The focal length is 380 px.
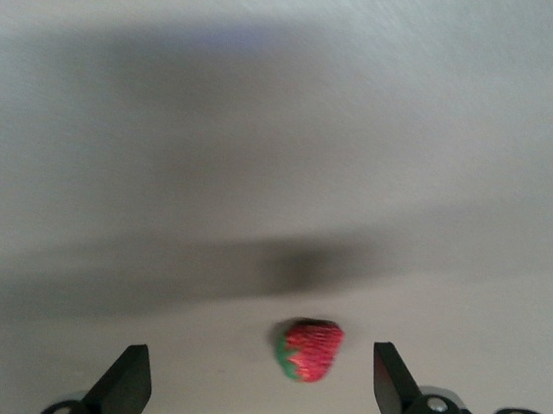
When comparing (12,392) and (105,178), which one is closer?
(105,178)

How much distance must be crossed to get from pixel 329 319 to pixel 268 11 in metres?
0.162

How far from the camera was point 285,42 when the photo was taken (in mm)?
157

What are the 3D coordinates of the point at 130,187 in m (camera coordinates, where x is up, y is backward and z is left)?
(0.009, -0.184, 0.070)

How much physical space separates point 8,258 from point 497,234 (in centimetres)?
25.6

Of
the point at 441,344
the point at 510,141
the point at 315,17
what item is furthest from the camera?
the point at 441,344

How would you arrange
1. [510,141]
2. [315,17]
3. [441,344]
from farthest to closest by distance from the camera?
1. [441,344]
2. [510,141]
3. [315,17]

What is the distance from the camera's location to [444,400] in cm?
10.1

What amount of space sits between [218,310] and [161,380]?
6.8 centimetres

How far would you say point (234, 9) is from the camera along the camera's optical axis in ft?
0.498

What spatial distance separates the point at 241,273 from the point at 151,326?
0.064 m

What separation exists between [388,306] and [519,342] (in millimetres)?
91

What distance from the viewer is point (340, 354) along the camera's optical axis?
9.10 inches

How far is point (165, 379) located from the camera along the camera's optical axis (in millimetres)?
238

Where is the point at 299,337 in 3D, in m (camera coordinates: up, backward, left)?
(-0.072, -0.206, -0.012)

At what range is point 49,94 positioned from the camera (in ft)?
0.542

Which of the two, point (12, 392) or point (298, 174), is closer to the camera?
point (298, 174)

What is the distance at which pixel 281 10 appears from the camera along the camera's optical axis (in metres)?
0.152

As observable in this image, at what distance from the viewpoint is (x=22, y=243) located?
0.644ft

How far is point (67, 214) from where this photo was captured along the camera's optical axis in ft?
0.621

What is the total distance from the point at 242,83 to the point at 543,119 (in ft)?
0.453

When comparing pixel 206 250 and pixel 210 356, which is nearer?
pixel 206 250

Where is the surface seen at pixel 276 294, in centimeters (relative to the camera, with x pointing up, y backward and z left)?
(-4.9, -21.2, 0.0)
